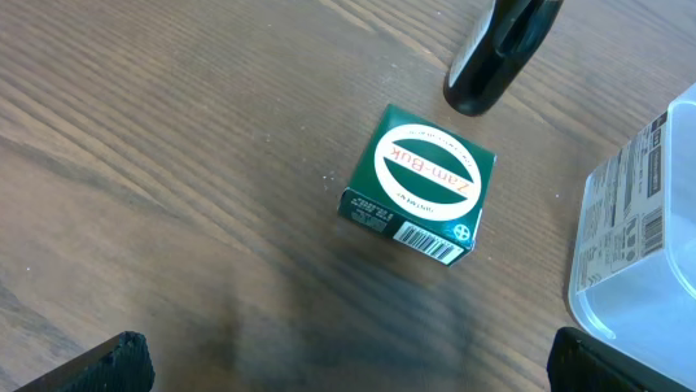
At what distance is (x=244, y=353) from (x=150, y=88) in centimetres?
14.7

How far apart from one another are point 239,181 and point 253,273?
0.049 meters

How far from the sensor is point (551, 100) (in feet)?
0.983

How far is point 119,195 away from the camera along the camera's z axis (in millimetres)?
191

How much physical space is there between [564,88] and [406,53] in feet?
0.402

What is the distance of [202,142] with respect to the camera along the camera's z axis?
0.705 ft

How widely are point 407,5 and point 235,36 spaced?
0.134 m

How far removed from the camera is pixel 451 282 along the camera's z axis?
0.210m

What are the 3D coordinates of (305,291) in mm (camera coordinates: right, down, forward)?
(-20, 43, 190)

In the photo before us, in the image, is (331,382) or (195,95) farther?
(195,95)

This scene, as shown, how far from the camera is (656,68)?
0.356 m

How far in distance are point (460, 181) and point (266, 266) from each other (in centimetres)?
10.3

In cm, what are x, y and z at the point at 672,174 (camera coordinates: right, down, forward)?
(12.6, -0.8, 16.5)

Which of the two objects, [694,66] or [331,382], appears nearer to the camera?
[331,382]

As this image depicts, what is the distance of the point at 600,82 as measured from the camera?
12.84 inches

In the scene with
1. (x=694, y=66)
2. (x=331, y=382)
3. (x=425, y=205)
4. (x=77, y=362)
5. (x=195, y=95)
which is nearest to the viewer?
(x=77, y=362)

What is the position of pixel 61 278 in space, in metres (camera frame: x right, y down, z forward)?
(-0.117, 0.034, 0.168)

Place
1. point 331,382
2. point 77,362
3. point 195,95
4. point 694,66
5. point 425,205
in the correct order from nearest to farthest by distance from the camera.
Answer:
point 77,362 → point 331,382 → point 425,205 → point 195,95 → point 694,66

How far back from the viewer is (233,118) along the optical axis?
0.227m

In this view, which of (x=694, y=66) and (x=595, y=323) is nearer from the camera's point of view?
(x=595, y=323)

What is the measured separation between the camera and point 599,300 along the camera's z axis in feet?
0.629

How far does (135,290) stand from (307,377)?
3.17 inches

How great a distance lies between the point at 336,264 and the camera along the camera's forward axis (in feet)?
0.656
